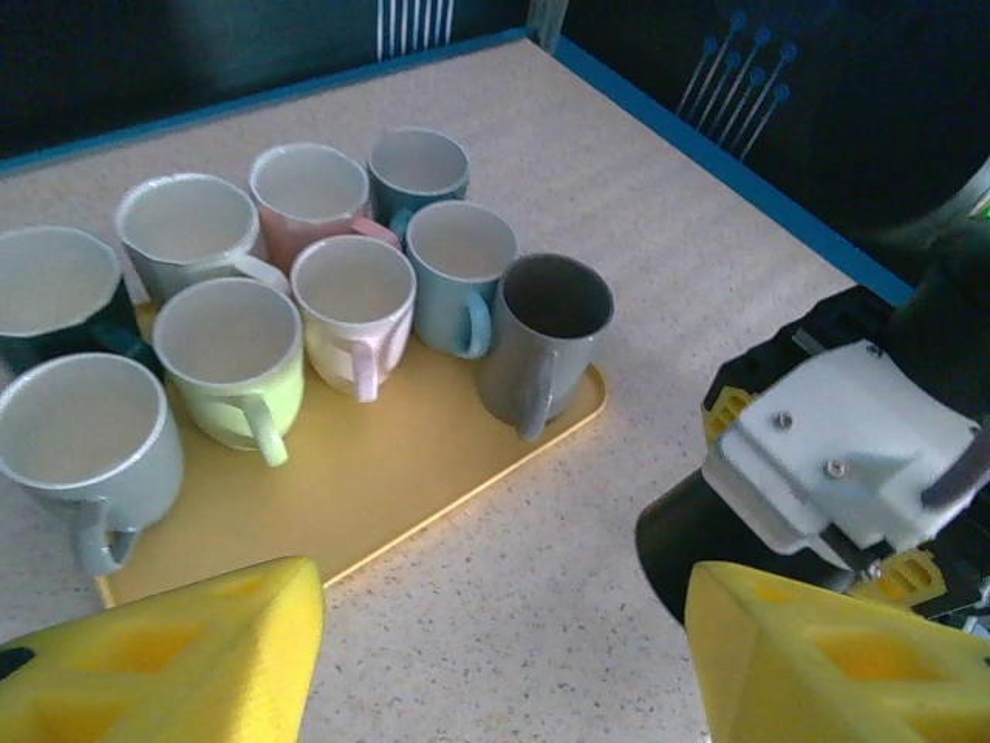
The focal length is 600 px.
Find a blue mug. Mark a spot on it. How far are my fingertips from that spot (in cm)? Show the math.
Where the fingertips would meet: at (503, 592), depth ≈ 9.3 cm
Blue mug: at (461, 246), depth ≈ 46.1 cm
Forward = object depth - fingertip depth = 46.1 - 9.3 = 36.8 cm
Right of the fingertips ≈ -2.7 cm
Down from the fingertips ≈ -12.9 cm
Total distance = √(forward² + right² + down²) = √(36.8² + (-2.7)² + (-12.9)²) = 39.1 cm
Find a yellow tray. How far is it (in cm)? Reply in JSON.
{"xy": [376, 471], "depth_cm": 43.1}
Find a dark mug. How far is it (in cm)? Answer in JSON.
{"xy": [64, 293], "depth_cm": 35.3}
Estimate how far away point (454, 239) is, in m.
0.458
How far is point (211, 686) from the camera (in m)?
0.061
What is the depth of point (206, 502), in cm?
39.5
